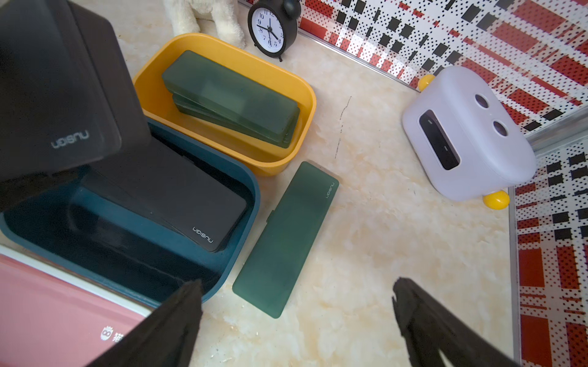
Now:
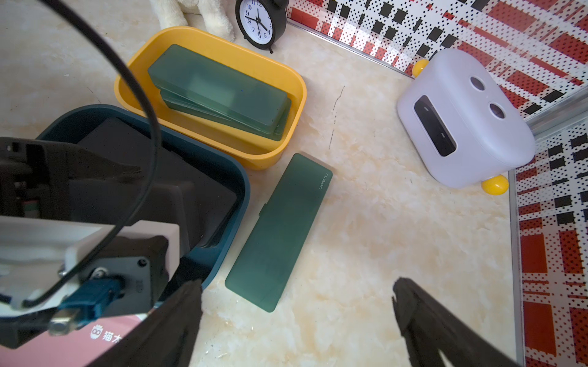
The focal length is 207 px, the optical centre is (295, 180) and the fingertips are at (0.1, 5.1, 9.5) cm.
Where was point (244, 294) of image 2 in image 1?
[250, 299]
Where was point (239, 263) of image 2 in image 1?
[247, 268]
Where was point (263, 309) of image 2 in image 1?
[269, 315]
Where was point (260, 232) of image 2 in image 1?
[267, 238]
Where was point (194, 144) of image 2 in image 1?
[207, 150]
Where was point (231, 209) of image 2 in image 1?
[240, 215]
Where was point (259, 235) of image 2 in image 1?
[266, 241]
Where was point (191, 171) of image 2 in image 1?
[202, 175]
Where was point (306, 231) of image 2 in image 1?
[312, 239]
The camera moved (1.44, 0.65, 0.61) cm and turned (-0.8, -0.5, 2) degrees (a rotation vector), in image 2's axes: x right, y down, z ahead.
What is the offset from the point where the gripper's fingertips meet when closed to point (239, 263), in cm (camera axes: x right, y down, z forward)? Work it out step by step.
In image 1: (247, 268)
Lens distortion: small
Corrected for the turn = (247, 268) rotated by (0.8, 0.5, -2) degrees = (252, 266)
Shift in x = 252 - 239 = 13 px
Pixels from centre = 252 - 295 = -43 px
Depth = (focal length × move right - pixels from centre × move ahead) / shift = (207 × 1.44 - (-43) × 0.61) / 13 = (298.08 - (-26.23)) / 13 = 324.31 / 13 = 24.9 cm
Right of the camera ≈ -6.8 cm
Down from the camera ≈ 9.4 cm
Offset = (right, down, depth) - fingertips = (-6.8, 9.4, 24.9) - (0.1, 5.1, 9.5) = (-6.9, 4.3, 15.4) cm
Between the fingers? no
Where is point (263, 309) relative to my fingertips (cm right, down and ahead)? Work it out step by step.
In image 1: (269, 315)
Lens distortion: small
Corrected for the turn = (269, 315) rotated by (0.8, 0.5, -2) degrees = (276, 312)
Shift in x = 276 - 263 = 13 px
Pixels from centre = 276 - 295 = -19 px
Depth = (focal length × move right - pixels from centre × move ahead) / shift = (207 × 1.44 - (-19) × 0.61) / 13 = (298.08 - (-11.59)) / 13 = 309.67 / 13 = 23.8 cm
Right of the camera ≈ -3.7 cm
Down from the camera ≈ 14.0 cm
Offset = (right, down, depth) - fingertips = (-3.7, 14.0, 23.8) - (0.1, 5.1, 9.5) = (-3.8, 8.9, 14.3) cm
Between the fingers? no
